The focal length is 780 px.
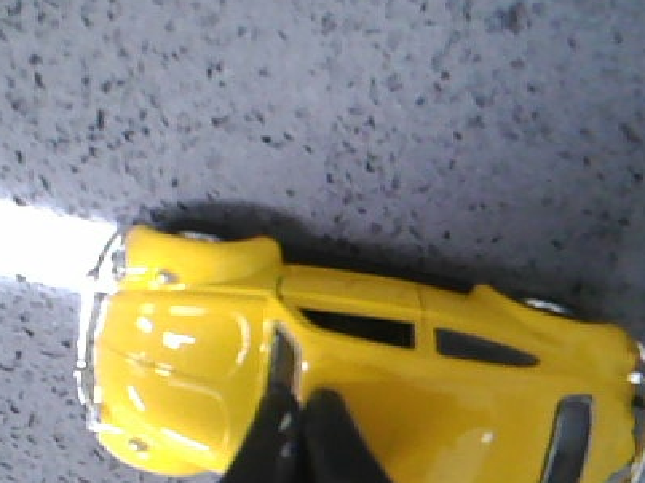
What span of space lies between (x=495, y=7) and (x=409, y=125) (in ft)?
0.09

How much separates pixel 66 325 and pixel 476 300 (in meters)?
0.09

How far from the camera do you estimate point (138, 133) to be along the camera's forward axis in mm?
158

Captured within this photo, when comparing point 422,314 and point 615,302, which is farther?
point 615,302

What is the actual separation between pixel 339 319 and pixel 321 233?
0.101 ft

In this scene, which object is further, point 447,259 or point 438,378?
point 447,259

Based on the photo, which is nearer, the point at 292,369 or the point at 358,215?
the point at 292,369

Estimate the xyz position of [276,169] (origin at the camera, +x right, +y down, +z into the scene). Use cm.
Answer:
(-0.9, -1.5, 15.8)

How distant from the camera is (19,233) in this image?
0.16 meters

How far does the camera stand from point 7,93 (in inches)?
6.17

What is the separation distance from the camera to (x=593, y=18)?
152mm

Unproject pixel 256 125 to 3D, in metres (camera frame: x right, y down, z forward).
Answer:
(-0.013, -0.023, 0.157)

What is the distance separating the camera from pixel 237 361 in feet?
0.44

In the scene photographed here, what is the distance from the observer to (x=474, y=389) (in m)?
0.13

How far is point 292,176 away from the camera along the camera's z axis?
0.16 meters

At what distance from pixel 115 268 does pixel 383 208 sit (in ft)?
0.18

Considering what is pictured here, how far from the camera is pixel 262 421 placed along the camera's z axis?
0.10m

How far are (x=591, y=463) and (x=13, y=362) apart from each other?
0.383 ft

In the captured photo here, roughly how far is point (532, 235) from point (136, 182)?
0.267ft

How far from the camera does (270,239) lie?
146 mm

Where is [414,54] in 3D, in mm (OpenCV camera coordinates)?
(18, -37, 154)
